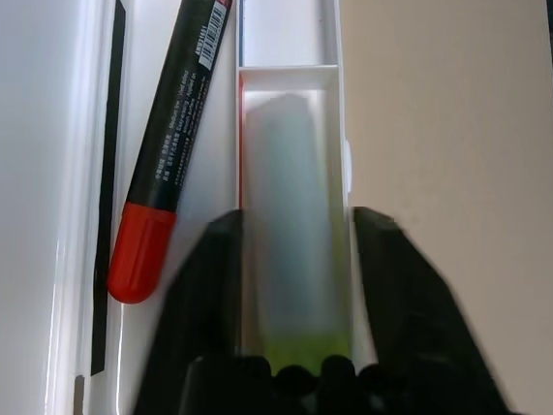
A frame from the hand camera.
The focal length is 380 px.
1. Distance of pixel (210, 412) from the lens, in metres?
Close to 0.058 m.
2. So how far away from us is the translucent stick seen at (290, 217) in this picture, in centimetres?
Close to 13.9 cm.
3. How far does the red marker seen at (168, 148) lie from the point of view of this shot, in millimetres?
Estimated at 131 mm.
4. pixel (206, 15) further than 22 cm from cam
No
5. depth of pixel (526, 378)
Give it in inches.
It's about 5.2 in away.
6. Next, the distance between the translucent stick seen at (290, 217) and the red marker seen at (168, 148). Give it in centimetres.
That's roughly 4.9 cm.
